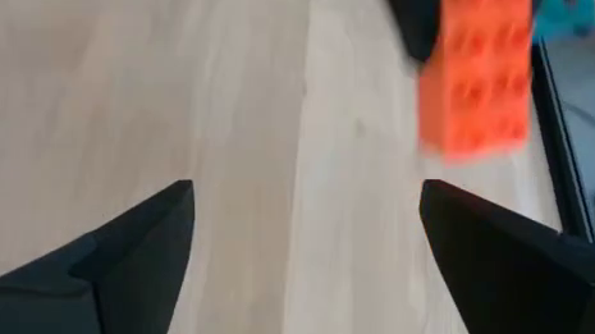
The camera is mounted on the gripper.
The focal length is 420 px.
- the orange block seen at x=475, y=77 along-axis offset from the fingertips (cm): 3.4
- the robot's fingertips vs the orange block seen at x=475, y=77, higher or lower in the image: lower
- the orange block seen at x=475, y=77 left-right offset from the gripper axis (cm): right: 5.6
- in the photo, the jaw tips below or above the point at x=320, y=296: above
